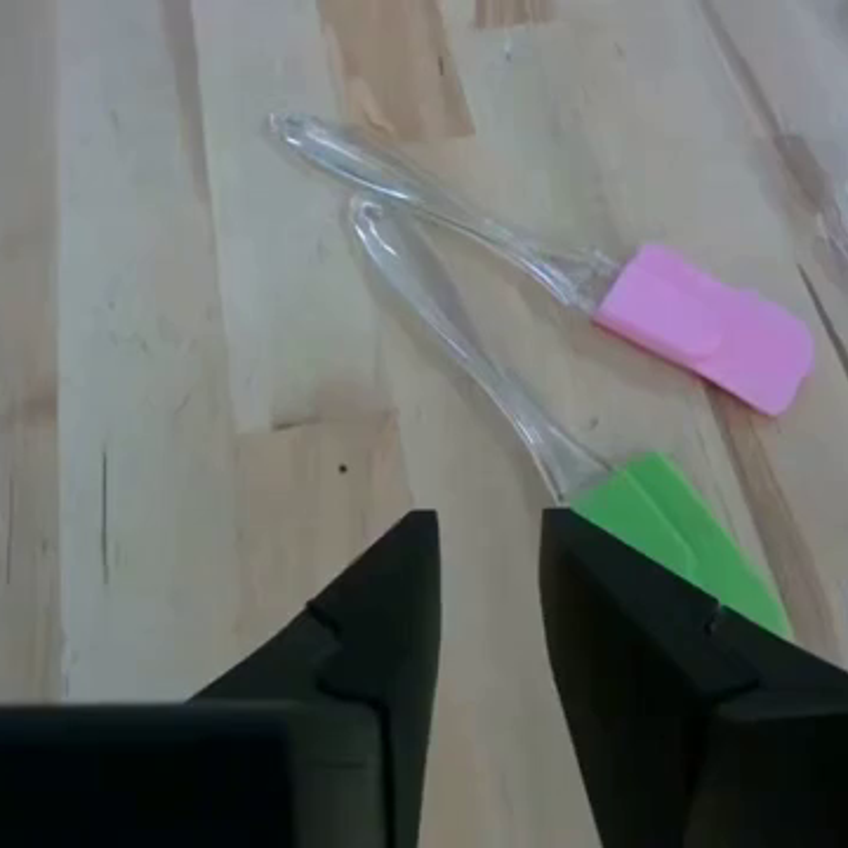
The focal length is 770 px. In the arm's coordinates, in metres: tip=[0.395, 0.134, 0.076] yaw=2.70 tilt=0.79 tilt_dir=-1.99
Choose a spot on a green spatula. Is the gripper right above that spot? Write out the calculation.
Green spatula: pixel (674, 540)
Going straight down, the gripper lands at: (486, 646)
Error right in the image ≈ 0.048 m
Error up in the image ≈ 0.026 m
Image right, in the arm's axes = (cos(yaw), sin(yaw)) = (cos(2.70), sin(2.70)) = (-0.904, 0.427)
Image up, in the arm's axes = (-sin(yaw), cos(yaw)) = (-0.427, -0.904)
Move = error right * image right + error up * image up = 0.048 * (-0.904, 0.427) + 0.026 * (-0.427, -0.904) = (-0.054, -0.003) m
New position = tip + move = (0.395, 0.134) + (-0.054, -0.003) = (0.341, 0.131) m
Length of the move = sqrt((-0.054)^2 + (-0.003)^2) = 0.054 m
Lined up (within 0.02 m)? 0.054 >= 0.02, so no
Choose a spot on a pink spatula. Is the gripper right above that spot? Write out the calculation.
Pink spatula: pixel (703, 326)
Going straight down, the gripper lands at: (486, 646)
Error right in the image ≈ 0.064 m
Error up in the image ≈ 0.089 m
Image right, in the arm's axes = (cos(yaw), sin(yaw)) = (cos(2.70), sin(2.70)) = (-0.904, 0.427)
Image up, in the arm's axes = (-sin(yaw), cos(yaw)) = (-0.427, -0.904)
Move = error right * image right + error up * image up = 0.064 * (-0.904, 0.427) + 0.089 * (-0.427, -0.904) = (-0.096, -0.053) m
New position = tip + move = (0.395, 0.134) + (-0.096, -0.053) = (0.299, 0.081) m
Length of the move = sqrt((-0.096)^2 + (-0.053)^2) = 0.110 m
Lined up (within 0.02 m)? 0.110 >= 0.02, so no
